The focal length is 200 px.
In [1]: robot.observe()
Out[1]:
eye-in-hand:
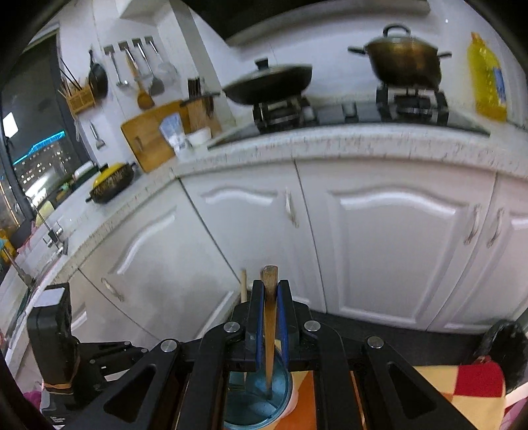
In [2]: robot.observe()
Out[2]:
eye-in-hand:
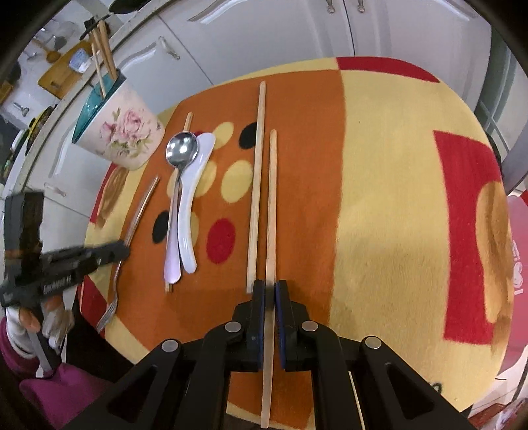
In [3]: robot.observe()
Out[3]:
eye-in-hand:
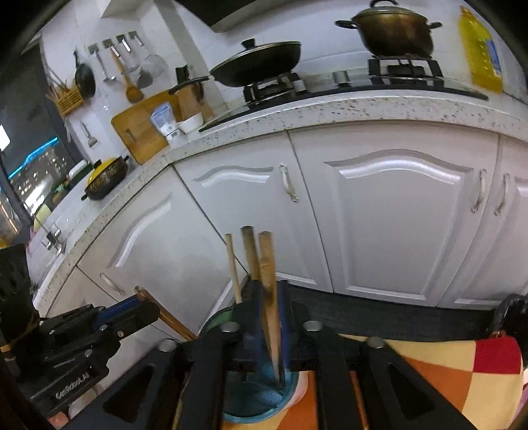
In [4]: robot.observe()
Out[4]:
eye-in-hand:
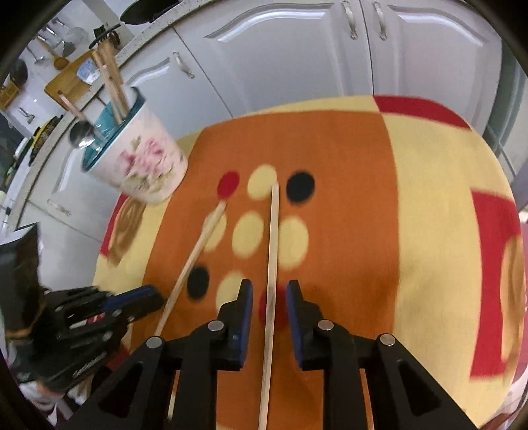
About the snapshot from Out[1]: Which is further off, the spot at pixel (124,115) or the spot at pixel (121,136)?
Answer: spot at pixel (121,136)
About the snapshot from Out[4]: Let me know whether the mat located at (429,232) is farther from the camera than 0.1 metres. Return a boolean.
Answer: true
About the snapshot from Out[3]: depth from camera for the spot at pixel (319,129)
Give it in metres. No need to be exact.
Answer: 0.34
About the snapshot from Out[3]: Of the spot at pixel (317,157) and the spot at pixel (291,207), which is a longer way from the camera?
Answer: spot at pixel (291,207)
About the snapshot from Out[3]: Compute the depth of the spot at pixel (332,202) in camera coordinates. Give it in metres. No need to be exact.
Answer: 0.46
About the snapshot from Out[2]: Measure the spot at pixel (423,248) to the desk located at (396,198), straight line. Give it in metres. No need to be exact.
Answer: 0.04
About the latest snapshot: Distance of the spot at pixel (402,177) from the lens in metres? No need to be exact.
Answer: 0.14
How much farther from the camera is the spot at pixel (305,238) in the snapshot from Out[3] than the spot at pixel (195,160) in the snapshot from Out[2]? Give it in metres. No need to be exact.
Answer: 0.42
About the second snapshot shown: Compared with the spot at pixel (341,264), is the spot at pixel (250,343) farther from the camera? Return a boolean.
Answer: false
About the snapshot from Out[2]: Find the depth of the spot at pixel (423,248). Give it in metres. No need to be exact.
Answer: 0.10
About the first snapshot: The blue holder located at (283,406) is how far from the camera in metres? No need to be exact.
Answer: 0.15
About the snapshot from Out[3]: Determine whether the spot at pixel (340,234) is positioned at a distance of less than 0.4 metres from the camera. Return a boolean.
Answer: false
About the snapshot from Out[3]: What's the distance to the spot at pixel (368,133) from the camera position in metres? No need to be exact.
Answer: 0.29
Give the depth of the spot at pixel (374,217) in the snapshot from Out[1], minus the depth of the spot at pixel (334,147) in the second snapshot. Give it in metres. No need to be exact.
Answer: 0.26
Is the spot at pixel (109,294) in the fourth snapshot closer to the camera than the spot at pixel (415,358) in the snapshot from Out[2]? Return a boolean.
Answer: false
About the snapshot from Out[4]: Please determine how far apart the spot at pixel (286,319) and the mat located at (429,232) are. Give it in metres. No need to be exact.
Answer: 0.13
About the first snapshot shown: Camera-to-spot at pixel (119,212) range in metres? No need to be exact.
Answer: 0.47
